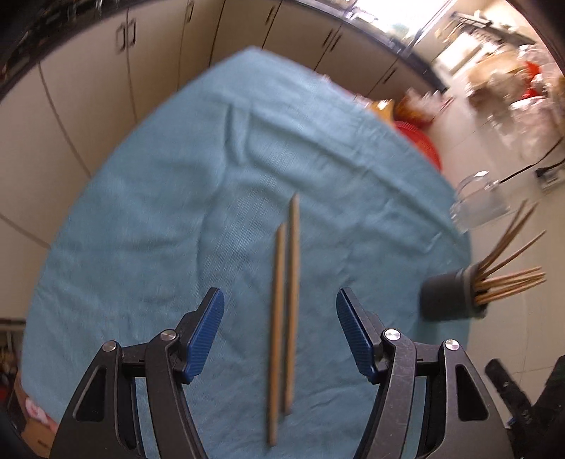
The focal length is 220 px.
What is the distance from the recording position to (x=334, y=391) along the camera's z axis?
0.190 meters

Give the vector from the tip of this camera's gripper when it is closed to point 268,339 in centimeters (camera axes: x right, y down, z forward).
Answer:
(-1.1, 6.3, 5.8)

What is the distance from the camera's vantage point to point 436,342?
0.881 ft

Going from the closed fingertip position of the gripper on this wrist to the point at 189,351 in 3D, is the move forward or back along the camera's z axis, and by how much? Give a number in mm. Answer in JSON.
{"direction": "back", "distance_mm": 63}

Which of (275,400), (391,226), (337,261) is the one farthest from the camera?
(391,226)

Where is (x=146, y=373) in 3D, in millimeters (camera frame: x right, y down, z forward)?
(-44, 46, 50)

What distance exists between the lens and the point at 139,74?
63.9cm

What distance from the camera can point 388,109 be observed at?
2.006 feet

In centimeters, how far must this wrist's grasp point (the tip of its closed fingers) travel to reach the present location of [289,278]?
8.3

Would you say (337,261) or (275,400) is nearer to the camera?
(275,400)

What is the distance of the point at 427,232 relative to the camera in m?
0.331

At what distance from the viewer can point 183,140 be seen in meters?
0.219

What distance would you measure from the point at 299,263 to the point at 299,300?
1.50 inches

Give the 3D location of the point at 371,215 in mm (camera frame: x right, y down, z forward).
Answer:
(127, -28, 286)

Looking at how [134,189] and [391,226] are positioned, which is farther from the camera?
[391,226]

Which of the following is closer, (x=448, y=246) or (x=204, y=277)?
(x=204, y=277)

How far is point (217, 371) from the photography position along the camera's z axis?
0.531ft

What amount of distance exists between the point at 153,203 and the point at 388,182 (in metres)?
0.344

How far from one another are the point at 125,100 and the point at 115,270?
1027 millimetres

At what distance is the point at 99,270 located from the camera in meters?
0.147

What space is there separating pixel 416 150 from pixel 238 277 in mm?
499

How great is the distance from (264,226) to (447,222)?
1.367 ft

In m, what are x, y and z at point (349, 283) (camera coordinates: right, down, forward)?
(0.079, 0.056, 0.239)

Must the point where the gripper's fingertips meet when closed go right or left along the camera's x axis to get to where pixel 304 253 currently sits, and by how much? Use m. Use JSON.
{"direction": "right", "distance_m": 0.026}

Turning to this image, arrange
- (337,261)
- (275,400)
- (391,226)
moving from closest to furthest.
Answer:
1. (275,400)
2. (337,261)
3. (391,226)

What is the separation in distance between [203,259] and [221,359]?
0.310 ft

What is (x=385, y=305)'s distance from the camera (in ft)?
0.820
